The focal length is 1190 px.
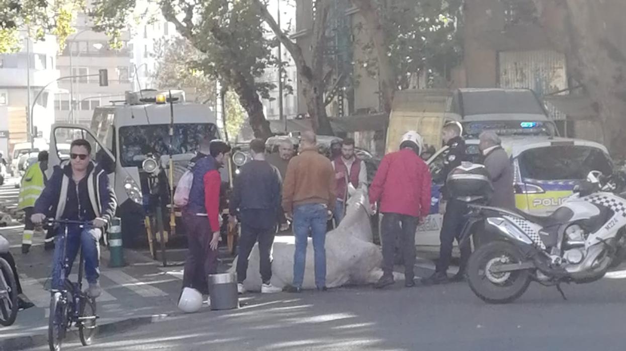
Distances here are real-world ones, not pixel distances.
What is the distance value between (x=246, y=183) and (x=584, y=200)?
3.77 m

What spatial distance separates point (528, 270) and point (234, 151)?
915 cm

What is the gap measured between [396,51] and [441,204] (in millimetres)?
20467

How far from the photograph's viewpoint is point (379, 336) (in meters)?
10.3

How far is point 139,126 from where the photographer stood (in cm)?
2175

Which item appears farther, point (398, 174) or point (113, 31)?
point (113, 31)

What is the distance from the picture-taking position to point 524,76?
119 ft

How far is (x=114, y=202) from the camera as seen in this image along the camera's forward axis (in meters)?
10.6

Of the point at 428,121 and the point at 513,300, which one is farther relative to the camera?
the point at 428,121

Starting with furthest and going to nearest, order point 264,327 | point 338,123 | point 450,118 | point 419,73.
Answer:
1. point 338,123
2. point 419,73
3. point 450,118
4. point 264,327

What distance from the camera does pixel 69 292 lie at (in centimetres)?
1017

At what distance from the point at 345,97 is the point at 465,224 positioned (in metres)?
36.8

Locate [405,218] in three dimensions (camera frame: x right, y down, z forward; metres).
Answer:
(1.07, 0.50, 13.77)

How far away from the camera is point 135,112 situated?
21922 millimetres

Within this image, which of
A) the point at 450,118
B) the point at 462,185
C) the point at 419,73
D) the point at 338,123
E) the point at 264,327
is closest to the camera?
the point at 264,327

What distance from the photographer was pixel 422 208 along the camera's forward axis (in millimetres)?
13820

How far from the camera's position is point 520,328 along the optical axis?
1041 cm

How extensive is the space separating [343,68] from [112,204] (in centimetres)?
3889

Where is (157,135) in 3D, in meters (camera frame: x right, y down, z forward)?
(-2.86, -0.74, 21.77)

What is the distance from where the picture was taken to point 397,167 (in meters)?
13.7

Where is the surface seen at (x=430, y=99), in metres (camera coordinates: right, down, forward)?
(2.19, -1.41, 22.14)

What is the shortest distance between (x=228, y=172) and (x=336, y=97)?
1267 inches
